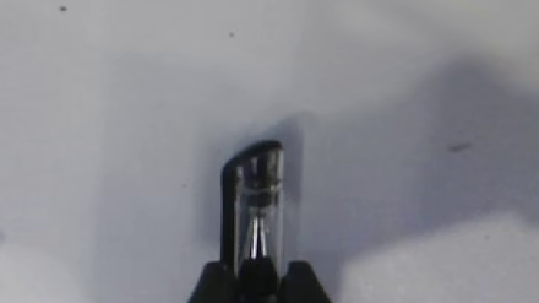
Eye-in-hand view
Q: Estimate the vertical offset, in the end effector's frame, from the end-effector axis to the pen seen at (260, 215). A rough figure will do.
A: Roughly 14 mm up.
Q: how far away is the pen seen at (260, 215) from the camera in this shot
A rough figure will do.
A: It's about 117 mm away.
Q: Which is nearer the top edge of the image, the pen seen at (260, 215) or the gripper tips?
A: The pen seen at (260, 215) is nearer the top of the image than the gripper tips.
